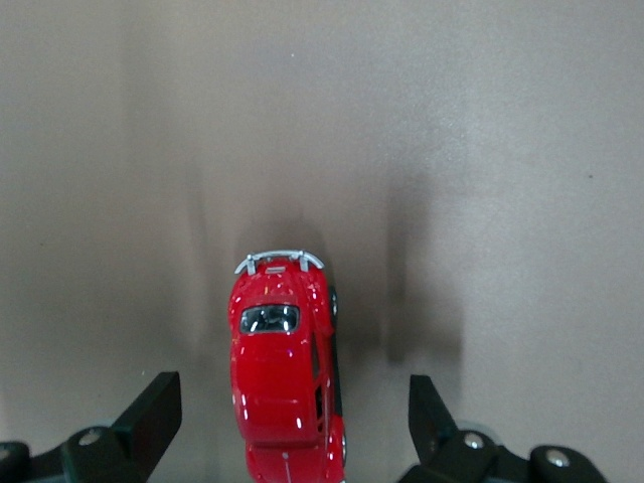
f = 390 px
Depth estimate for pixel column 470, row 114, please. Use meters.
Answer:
0.16 m
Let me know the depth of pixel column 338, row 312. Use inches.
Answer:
7 in
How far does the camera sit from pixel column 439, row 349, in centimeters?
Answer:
18 cm
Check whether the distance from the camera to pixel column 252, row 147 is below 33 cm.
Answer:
yes
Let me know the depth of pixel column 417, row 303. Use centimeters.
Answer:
17 cm
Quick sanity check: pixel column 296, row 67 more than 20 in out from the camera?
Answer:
no
